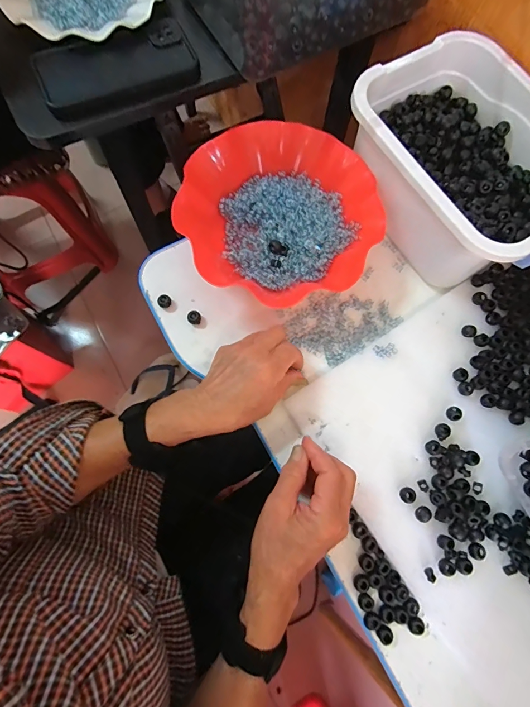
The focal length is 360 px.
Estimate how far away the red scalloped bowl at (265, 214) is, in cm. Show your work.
Opposite edges: (171, 214), (385, 214)
True size ≈ 25.5 cm
Size in the image = 385 - 171 = 214 px
Depth = focal length · true size / size in the image = 360 · 25.5 / 214 = 42.9 cm
